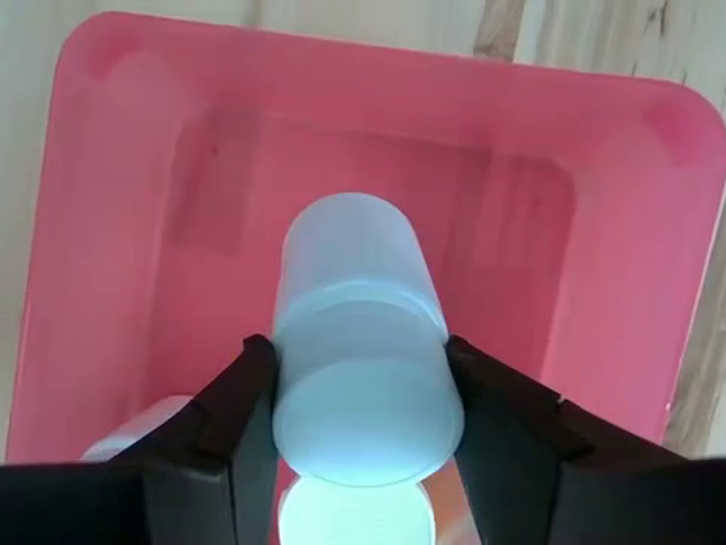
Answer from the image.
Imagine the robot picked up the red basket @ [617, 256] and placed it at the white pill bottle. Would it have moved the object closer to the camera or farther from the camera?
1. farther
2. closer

2

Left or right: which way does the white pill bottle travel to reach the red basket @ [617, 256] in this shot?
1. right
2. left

1

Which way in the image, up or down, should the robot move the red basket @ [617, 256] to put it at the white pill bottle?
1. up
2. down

2

